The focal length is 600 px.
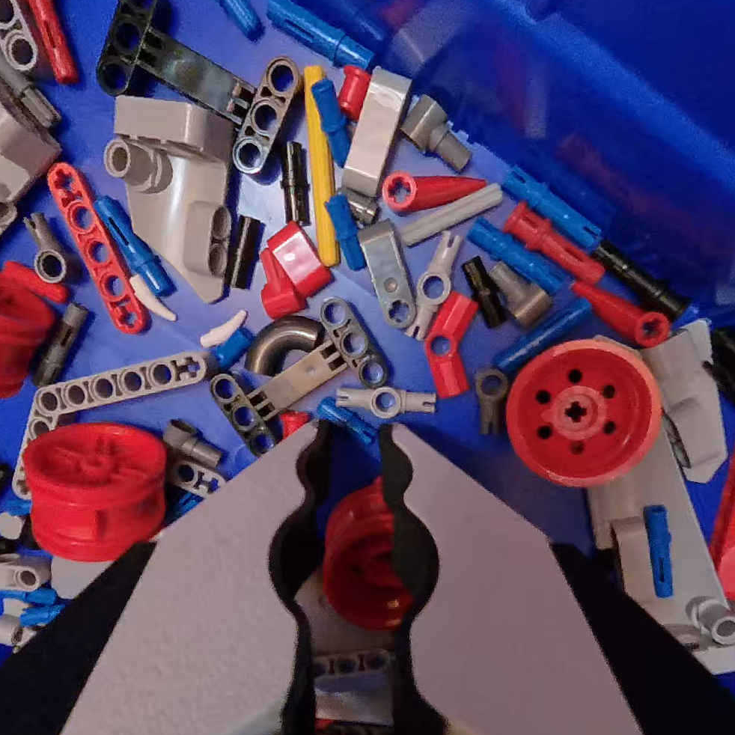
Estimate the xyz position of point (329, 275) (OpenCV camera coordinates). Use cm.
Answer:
(-0.9, -1.9, 14.3)

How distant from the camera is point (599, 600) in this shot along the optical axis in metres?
0.081

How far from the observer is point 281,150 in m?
0.146

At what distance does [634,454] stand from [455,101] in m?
0.079

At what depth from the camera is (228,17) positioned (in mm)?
145

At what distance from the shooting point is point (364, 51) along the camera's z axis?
0.455 ft

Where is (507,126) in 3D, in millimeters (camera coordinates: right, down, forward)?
(26, -43, 128)

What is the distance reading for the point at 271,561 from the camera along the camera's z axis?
0.289ft

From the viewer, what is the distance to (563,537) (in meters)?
0.152

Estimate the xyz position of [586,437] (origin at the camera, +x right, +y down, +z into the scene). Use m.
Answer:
(0.047, 0.017, 0.131)

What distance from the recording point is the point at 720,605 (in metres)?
0.139

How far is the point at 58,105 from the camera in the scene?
0.489 ft

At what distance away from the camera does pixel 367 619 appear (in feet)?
0.417

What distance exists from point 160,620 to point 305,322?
3.22 inches
